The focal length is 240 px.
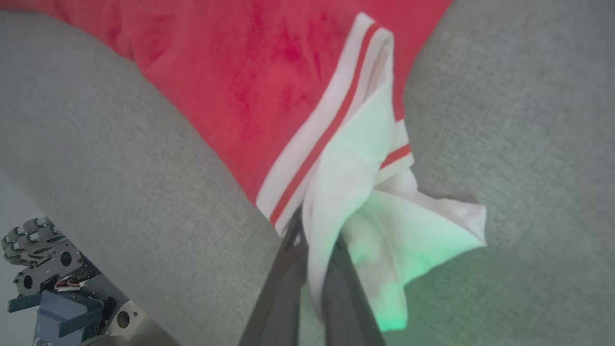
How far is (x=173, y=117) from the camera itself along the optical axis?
135 mm

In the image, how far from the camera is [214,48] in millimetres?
122

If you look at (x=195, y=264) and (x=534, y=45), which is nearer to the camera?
(x=534, y=45)

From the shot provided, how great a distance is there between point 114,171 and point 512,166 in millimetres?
213

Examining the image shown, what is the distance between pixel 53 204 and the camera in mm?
158

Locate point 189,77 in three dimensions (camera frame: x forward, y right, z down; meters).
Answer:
(0.123, -0.061, -0.050)

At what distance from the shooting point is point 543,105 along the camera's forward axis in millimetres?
99

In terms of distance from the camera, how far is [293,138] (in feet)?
0.356

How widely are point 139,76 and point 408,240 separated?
171 millimetres

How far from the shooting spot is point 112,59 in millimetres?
146

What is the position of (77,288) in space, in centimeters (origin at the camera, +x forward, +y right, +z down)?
(35.3, -35.7, 18.1)

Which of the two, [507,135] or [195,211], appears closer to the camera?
[507,135]

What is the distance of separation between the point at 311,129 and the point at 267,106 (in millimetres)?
26

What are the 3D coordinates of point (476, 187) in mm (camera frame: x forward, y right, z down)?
(102, 74, 6)

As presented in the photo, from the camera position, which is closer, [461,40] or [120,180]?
[461,40]

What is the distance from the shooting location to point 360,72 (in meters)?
0.102

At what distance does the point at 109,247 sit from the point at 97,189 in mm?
38

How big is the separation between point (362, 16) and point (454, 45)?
4.4 centimetres

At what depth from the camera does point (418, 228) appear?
0.313ft

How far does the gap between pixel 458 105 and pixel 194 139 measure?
13.3 cm

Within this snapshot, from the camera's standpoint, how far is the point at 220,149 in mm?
122
